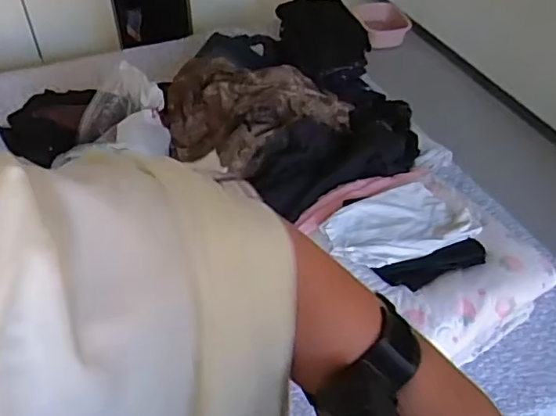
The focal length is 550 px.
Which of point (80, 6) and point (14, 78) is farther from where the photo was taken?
point (80, 6)

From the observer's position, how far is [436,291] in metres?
1.17

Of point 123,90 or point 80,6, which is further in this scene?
point 80,6

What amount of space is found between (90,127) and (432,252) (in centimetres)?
94.4

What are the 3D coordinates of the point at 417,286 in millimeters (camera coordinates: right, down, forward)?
(297, 168, 1173)

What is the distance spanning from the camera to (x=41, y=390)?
9.37 inches

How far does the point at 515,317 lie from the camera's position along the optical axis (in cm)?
127.2

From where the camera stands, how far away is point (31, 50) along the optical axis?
2406 mm

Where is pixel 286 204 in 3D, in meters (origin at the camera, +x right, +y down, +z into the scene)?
(0.021, -0.009, 1.394)

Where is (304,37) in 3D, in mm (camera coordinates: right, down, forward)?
(98, -636, 2052)

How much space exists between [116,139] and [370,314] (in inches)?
46.60

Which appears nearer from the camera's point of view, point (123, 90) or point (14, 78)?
point (123, 90)

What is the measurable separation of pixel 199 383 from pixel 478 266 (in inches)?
43.42

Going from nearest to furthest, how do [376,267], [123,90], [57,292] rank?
[57,292], [376,267], [123,90]

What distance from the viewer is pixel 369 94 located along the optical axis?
196.3 centimetres

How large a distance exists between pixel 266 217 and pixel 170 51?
1981 millimetres

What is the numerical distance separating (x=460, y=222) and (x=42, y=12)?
1.96 m

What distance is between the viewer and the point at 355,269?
122.6cm

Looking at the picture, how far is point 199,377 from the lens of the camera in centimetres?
27.9

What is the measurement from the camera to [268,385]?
1.024 feet

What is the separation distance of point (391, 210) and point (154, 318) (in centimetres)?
113.7

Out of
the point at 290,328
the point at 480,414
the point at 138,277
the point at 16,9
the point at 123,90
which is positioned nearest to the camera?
the point at 138,277

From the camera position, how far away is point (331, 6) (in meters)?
1.93
